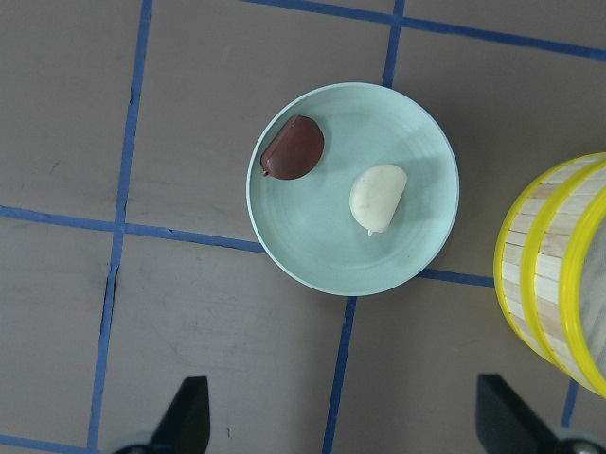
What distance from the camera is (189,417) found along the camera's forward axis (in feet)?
0.407

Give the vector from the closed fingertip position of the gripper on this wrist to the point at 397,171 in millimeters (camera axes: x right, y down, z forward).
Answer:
(70, -108, 239)

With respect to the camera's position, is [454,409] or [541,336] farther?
[454,409]

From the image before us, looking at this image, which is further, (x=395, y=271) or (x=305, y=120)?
(x=395, y=271)

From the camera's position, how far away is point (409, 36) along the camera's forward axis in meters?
0.427

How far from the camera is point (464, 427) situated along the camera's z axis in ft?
1.495

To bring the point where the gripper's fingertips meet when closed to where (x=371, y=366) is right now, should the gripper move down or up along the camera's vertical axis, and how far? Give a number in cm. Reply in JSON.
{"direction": "down", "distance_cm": 8.6}

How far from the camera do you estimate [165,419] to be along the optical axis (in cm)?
11.9

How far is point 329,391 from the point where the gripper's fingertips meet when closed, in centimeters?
31.3

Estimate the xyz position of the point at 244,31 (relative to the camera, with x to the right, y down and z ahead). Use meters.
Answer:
(-0.061, -0.189, 0.426)

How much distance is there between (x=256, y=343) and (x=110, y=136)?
253 mm

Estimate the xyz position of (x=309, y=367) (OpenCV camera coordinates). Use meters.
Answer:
(0.002, 0.145, 0.450)

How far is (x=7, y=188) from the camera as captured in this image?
0.435 m

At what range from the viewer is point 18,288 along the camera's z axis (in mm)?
442

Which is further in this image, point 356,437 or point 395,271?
point 356,437

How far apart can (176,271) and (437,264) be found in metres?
0.264

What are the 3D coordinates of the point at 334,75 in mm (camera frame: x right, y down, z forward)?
(27, -148, 430)

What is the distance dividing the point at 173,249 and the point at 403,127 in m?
0.258

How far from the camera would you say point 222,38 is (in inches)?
16.77

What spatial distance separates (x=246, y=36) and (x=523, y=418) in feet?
1.334

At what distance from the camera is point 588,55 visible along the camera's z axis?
0.429 m

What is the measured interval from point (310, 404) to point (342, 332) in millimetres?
83

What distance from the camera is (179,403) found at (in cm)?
12.7

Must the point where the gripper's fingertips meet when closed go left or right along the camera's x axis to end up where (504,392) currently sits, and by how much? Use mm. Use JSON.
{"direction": "right", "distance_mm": 47}

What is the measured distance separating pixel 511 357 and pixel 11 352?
20.23 inches
